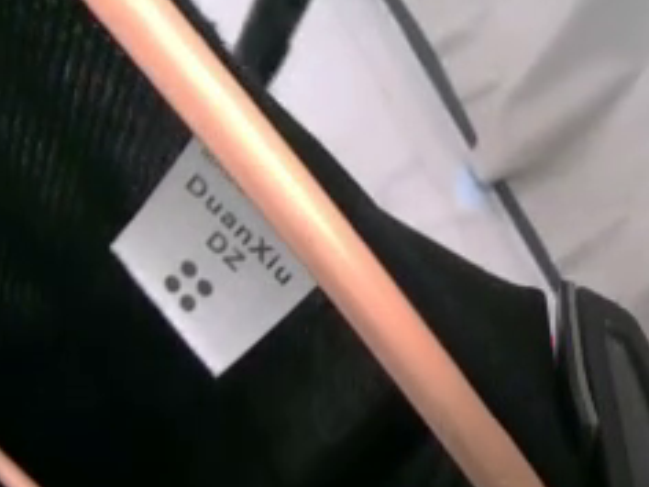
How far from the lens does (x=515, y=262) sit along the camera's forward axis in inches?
61.64

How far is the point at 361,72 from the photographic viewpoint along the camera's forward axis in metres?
1.683

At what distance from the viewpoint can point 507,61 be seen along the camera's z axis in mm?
1588

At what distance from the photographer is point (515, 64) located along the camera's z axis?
61.49 inches

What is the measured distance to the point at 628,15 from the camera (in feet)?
4.524

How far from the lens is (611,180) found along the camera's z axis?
1479mm

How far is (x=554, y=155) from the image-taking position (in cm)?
155.3
